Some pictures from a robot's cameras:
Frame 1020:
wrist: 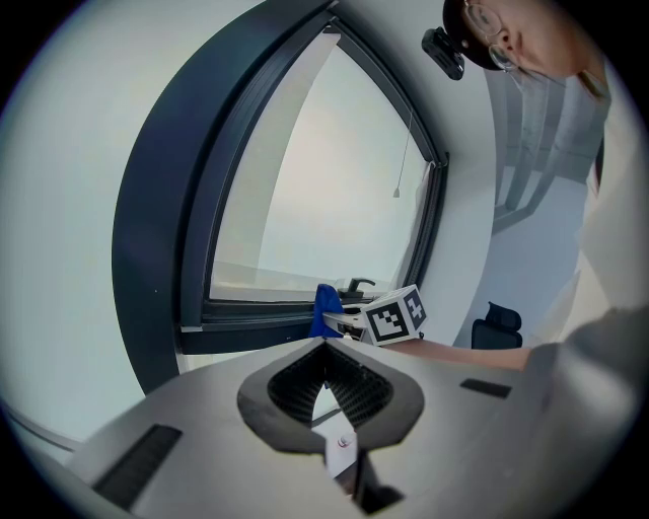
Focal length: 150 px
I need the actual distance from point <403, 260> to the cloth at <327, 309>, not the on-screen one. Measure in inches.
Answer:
about 21.6 inches
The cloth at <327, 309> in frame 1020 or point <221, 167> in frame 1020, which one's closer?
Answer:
point <221, 167> in frame 1020
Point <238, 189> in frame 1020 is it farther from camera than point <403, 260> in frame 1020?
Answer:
no
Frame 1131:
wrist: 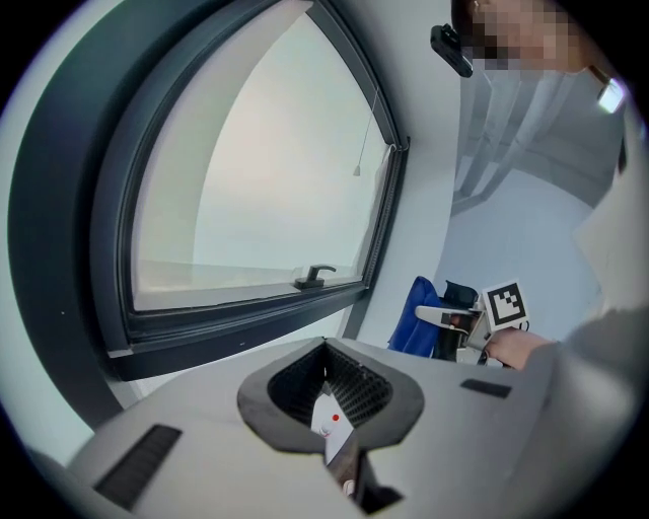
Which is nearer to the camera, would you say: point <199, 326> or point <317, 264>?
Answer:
point <199, 326>
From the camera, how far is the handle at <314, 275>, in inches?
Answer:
about 16.9 inches
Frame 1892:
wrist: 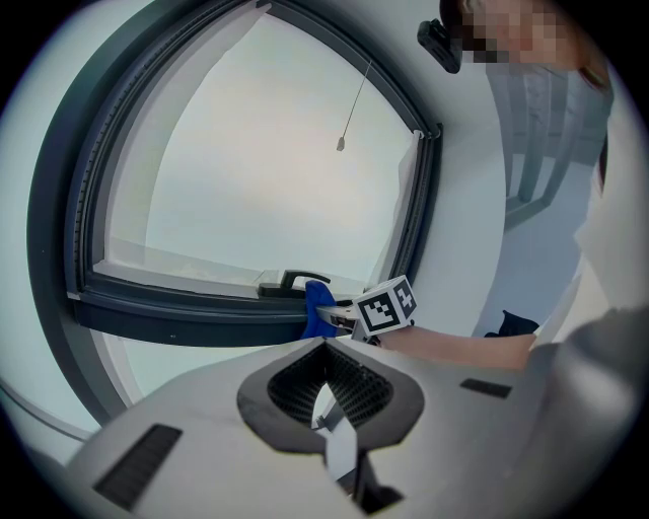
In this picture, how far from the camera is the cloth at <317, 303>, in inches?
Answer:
about 13.0 inches
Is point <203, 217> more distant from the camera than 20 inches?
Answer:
no
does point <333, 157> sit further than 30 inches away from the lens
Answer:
no
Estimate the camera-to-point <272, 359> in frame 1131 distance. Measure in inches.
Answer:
about 3.0 inches
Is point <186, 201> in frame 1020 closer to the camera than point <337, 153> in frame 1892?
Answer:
yes
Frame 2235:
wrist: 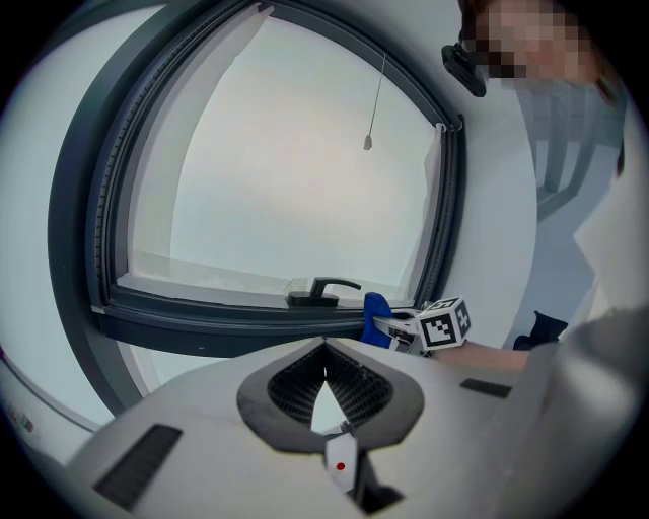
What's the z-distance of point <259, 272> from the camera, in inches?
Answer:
about 11.4 inches
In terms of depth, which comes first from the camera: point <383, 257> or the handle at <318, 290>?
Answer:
the handle at <318, 290>
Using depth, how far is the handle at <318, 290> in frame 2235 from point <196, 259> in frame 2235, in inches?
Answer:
about 9.6 inches
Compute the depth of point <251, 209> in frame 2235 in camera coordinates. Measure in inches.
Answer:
about 10.1 inches
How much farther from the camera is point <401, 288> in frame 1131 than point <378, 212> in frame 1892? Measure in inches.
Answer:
8.6 inches
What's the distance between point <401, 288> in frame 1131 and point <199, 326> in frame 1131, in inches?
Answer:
about 30.0 inches
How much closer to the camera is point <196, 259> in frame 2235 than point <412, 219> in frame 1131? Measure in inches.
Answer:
17.3 inches
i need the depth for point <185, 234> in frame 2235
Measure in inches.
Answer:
about 8.4 inches
